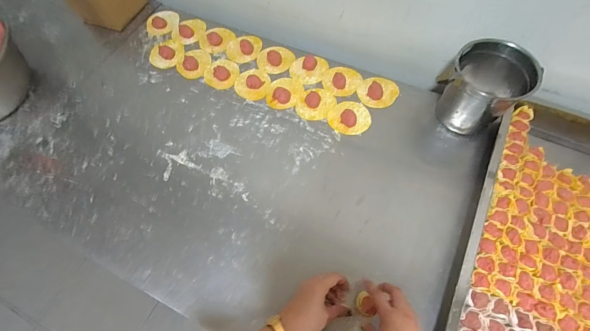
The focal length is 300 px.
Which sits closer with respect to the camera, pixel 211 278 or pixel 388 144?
pixel 211 278

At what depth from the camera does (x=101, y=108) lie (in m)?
0.65

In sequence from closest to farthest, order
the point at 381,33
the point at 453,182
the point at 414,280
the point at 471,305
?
the point at 471,305
the point at 414,280
the point at 453,182
the point at 381,33

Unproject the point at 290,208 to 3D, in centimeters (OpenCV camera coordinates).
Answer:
(-0.9, 8.0, 54.6)

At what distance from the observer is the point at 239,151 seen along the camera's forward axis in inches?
23.73

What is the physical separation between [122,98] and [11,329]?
3.924ft

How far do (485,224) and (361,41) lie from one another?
1.455 ft

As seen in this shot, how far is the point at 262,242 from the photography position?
20.57 inches

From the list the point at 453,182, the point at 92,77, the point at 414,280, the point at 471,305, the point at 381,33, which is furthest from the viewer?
the point at 92,77

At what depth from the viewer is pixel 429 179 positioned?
0.56m

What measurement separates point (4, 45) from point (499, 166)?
0.98 m

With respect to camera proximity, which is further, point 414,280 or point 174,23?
point 174,23

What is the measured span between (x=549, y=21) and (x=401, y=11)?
0.25 metres

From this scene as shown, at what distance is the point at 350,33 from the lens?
0.66m

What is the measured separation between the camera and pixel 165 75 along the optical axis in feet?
2.28

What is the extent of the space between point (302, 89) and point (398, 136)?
0.23 meters

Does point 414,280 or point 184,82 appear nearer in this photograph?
point 414,280

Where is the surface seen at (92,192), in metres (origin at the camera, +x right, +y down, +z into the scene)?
(-0.392, 0.052, 0.572)

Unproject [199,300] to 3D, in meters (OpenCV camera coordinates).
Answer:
(-0.157, 0.222, 0.486)

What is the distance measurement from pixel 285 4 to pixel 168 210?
1.726 feet

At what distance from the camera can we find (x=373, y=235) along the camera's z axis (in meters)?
0.52

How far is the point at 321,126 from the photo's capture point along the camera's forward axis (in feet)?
2.04

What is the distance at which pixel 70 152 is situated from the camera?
60.9cm
